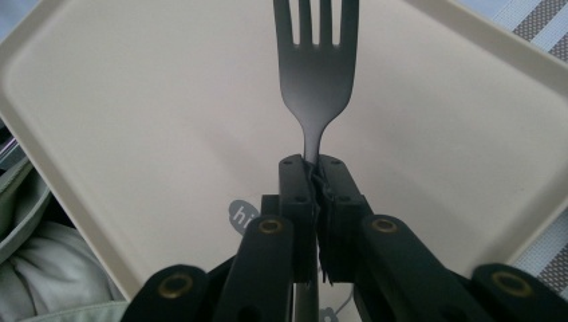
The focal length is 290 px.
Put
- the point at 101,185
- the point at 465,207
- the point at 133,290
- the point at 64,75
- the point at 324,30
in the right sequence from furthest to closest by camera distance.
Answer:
the point at 64,75, the point at 101,185, the point at 133,290, the point at 465,207, the point at 324,30

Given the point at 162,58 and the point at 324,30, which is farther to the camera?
the point at 162,58

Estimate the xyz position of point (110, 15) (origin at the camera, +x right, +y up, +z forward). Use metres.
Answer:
(-0.147, 0.123, 0.245)

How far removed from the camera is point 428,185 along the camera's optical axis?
16.7 centimetres

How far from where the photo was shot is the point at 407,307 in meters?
0.048

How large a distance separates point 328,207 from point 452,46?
159 mm

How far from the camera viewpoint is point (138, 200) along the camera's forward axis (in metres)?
0.203

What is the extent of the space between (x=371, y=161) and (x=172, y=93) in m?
0.150

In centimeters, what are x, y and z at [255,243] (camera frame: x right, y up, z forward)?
(-0.6, -1.8, 6.4)

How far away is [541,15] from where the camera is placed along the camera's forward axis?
0.568ft

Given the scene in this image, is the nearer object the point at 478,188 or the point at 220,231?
the point at 478,188

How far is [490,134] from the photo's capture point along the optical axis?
0.539ft

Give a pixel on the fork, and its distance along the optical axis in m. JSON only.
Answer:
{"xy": [318, 74], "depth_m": 0.098}

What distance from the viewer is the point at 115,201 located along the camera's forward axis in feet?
0.679

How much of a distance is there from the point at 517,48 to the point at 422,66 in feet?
0.160

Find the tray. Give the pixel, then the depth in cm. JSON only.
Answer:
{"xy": [135, 134], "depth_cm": 21.5}

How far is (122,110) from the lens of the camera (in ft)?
0.727

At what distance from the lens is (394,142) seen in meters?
0.175

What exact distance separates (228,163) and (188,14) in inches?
4.99
